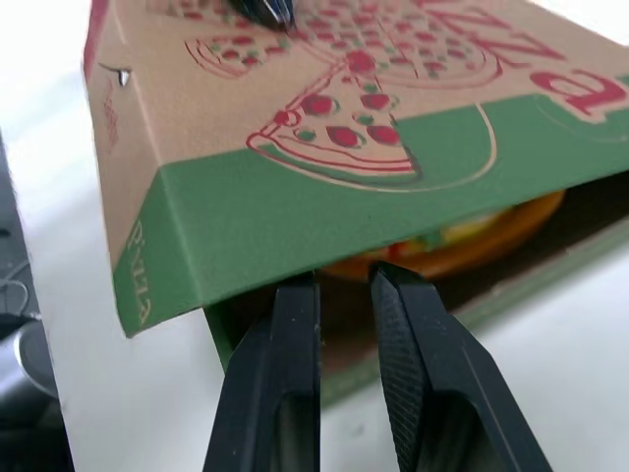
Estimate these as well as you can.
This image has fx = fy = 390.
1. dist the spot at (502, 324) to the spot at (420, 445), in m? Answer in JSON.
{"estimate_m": 0.108}
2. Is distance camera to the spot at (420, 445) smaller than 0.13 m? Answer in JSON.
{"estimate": true}
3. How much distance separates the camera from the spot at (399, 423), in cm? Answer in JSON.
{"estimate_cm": 7.3}
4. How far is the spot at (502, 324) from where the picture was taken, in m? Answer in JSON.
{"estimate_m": 0.155}
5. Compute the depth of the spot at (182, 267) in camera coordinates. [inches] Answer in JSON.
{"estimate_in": 3.2}
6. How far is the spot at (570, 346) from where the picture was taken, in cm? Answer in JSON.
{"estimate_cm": 14.9}
